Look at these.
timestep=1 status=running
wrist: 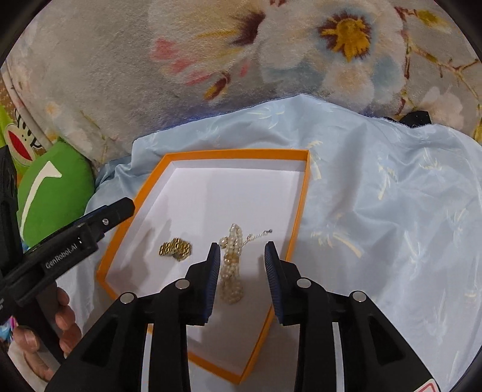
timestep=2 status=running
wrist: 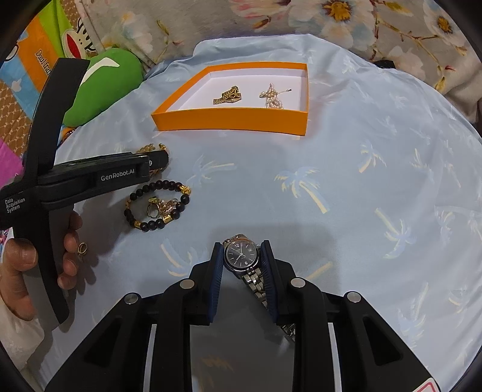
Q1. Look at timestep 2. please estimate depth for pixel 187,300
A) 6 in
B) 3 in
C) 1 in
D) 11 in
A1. B)

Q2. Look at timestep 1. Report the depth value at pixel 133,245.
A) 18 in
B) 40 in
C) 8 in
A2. C)

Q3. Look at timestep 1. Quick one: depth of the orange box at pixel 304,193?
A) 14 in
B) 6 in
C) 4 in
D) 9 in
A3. B)

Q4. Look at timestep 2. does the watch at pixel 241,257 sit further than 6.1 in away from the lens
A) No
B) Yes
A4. A)

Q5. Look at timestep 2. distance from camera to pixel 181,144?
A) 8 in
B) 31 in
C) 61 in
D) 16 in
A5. A)

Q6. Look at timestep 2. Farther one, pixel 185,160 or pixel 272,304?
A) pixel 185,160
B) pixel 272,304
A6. A)

